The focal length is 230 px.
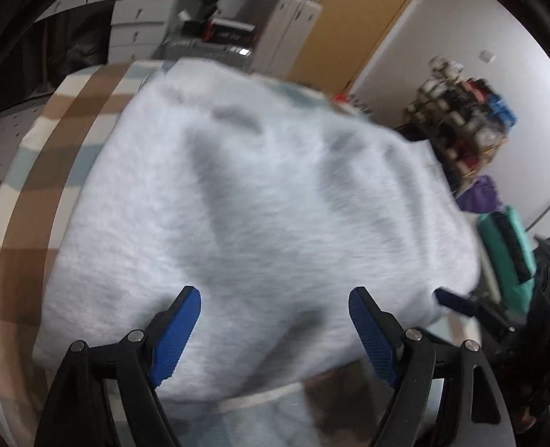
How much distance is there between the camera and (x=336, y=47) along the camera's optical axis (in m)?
1.52

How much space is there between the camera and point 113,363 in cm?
5.5

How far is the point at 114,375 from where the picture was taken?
54 millimetres

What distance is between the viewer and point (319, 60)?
1.61 metres

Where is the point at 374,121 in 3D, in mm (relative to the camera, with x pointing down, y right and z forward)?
(-953, 922, 1822)

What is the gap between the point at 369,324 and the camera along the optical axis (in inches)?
3.53

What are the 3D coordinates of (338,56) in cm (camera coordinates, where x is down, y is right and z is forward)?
(-151.5, 57.3, 160.1)

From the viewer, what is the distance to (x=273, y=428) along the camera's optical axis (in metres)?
0.12

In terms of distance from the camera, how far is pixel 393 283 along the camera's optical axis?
0.550 feet

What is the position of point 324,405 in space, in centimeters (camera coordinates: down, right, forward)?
(14.9, 4.2, 14.1)

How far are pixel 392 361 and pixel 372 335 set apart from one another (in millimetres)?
22

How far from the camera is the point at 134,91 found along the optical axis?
291 mm

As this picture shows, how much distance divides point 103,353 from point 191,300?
54 mm

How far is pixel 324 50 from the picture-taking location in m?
1.54
